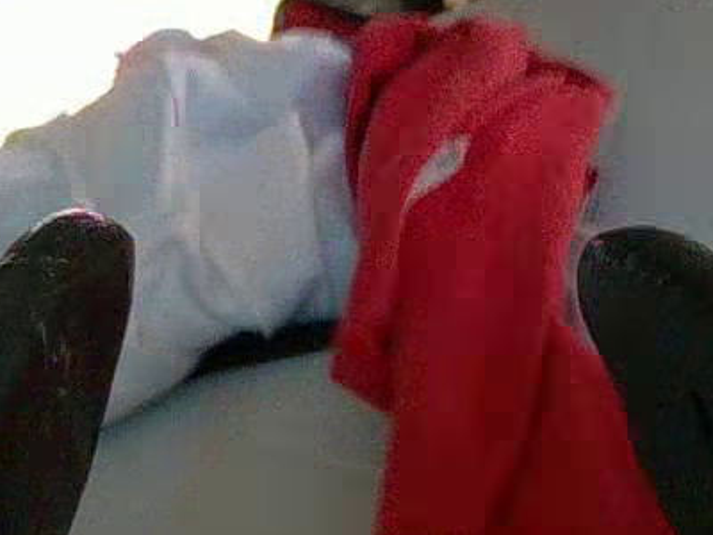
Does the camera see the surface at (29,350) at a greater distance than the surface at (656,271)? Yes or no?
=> no
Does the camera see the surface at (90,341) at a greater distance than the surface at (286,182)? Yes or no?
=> no
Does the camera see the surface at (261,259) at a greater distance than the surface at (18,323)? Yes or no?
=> yes
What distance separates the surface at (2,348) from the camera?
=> 6.5 cm
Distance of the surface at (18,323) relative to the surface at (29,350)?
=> 0.3 cm
